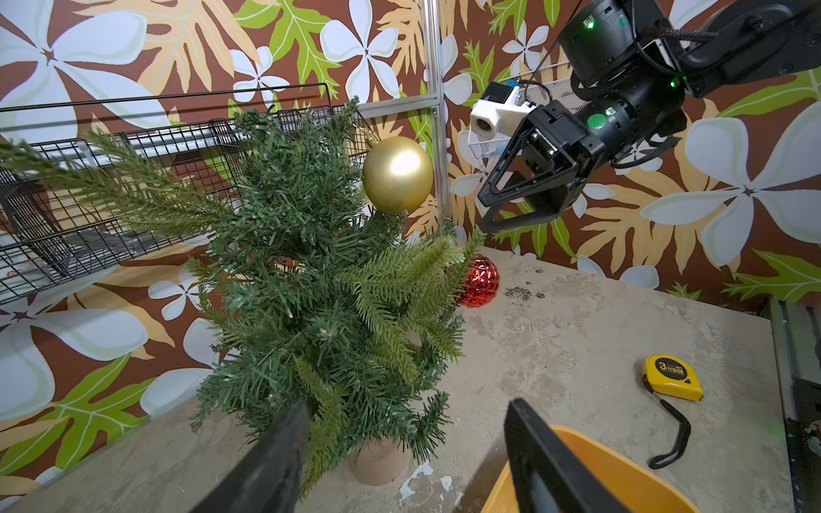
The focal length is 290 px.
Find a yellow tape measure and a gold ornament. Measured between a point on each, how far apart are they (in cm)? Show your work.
Yellow tape measure: at (671, 376), depth ≈ 39.2 cm
Gold ornament: at (397, 169), depth ≈ 21.3 cm
Gap in the image plane ≈ 42.5 cm
Depth gap = 39.2 - 21.3 = 17.9 cm
Total distance = √(gap in the image plane² + depth gap²) = √(42.5² + 17.9²) = 46.1 cm
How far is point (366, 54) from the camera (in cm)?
65.9
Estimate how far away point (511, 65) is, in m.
0.672
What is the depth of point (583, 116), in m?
0.269
